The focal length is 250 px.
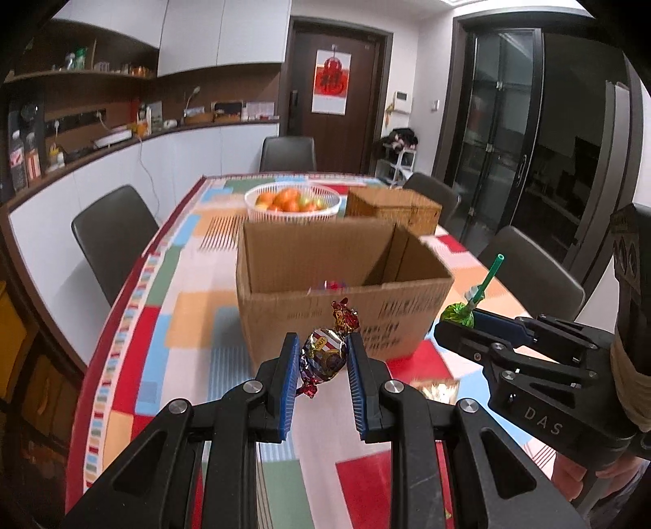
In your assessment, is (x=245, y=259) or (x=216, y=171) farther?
(x=216, y=171)

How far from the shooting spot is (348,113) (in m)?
2.09

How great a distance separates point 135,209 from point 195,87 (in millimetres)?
1605

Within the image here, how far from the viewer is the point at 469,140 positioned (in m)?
1.46

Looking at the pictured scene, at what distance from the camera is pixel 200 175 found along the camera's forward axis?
1739 millimetres

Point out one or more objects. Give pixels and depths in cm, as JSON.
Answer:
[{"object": "foil-wrapped candy", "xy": [326, 356], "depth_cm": 11.1}, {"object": "open cardboard box", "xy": [342, 277], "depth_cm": 40.5}]

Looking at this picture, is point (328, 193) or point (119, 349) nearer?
point (119, 349)

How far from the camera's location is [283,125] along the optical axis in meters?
1.93

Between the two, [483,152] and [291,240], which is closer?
[291,240]

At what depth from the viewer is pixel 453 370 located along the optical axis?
328 mm

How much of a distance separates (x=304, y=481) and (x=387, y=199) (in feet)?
2.10

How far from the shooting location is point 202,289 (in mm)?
423

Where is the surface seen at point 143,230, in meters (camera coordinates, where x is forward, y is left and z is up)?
(0.753, 0.673, 0.176)

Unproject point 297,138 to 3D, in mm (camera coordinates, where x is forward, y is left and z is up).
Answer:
(1588, 179, 991)

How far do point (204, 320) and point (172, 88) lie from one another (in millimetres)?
2286

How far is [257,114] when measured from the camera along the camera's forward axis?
175.0cm

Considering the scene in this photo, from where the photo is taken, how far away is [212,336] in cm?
34.5
